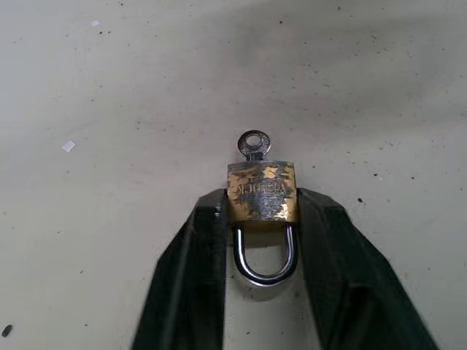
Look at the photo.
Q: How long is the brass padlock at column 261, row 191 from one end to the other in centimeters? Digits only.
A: 5.2
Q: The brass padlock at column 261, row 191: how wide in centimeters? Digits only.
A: 2.1
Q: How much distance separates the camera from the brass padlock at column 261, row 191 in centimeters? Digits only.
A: 9.1
